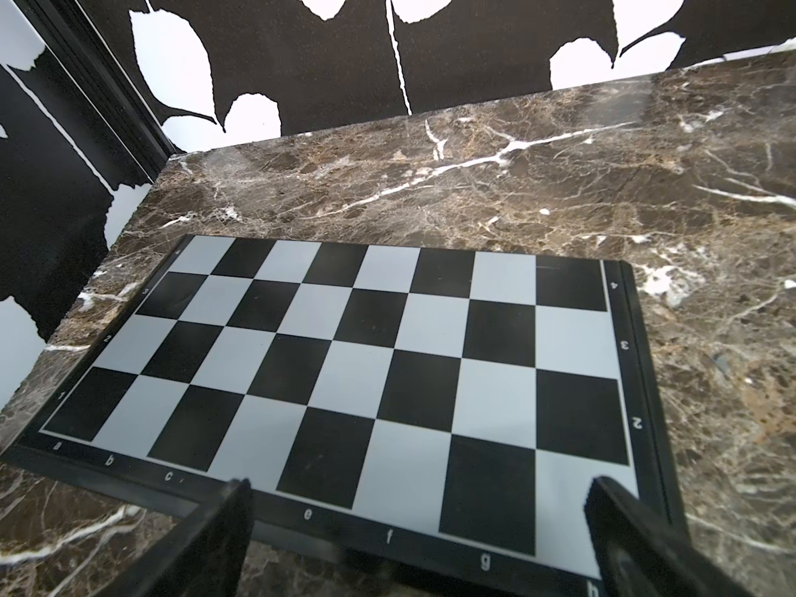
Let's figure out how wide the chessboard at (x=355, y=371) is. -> 0.139 metres
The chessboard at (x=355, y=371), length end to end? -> 0.272 metres
